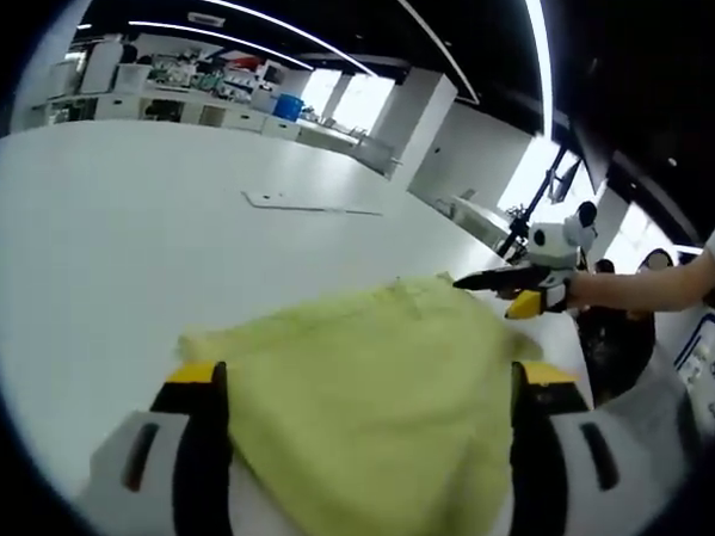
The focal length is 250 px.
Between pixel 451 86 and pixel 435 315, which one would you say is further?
pixel 451 86

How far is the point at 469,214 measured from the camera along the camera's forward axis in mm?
2201

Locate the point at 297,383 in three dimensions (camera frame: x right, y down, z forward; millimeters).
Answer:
(-36, 70, 138)

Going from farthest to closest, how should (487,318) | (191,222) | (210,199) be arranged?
1. (487,318)
2. (210,199)
3. (191,222)

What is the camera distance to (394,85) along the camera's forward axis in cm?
485.0

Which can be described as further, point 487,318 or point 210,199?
point 487,318

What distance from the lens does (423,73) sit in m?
3.566

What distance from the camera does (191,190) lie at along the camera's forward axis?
27.2 centimetres

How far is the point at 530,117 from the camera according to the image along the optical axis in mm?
3304

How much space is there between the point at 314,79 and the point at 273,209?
784.7 cm

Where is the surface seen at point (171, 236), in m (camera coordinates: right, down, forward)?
(-0.177, -0.028, 0.190)

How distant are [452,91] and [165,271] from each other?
536.9 centimetres

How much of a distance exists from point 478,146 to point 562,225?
5.231 metres

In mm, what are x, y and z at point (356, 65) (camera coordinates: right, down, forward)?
(-90, -5050, 4781)

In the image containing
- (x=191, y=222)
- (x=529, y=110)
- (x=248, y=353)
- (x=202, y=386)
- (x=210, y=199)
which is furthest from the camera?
(x=529, y=110)

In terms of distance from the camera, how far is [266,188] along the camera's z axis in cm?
38.2

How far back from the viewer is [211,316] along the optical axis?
0.498 feet

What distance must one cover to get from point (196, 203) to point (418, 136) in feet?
15.222

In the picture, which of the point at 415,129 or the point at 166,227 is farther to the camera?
the point at 415,129

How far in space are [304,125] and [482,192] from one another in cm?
372.8

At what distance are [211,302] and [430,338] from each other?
194 mm

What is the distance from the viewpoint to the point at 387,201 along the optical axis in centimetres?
64.9

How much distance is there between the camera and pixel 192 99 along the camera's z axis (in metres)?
1.530
